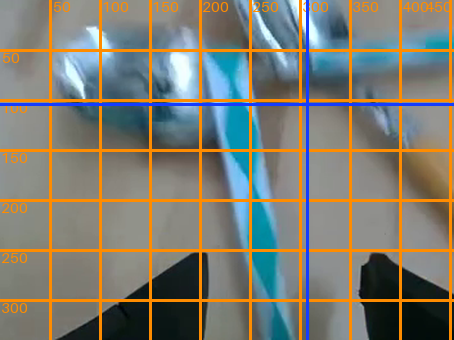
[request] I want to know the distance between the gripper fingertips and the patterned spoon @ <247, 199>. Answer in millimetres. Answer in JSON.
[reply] {"answer_mm": 25}
